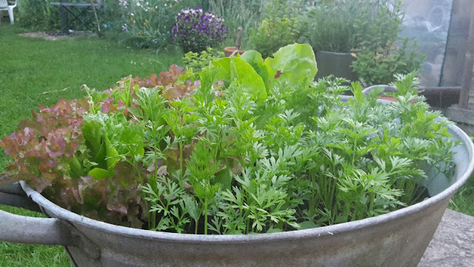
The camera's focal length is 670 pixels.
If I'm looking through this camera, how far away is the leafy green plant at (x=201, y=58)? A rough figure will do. It's 5.1 meters away.
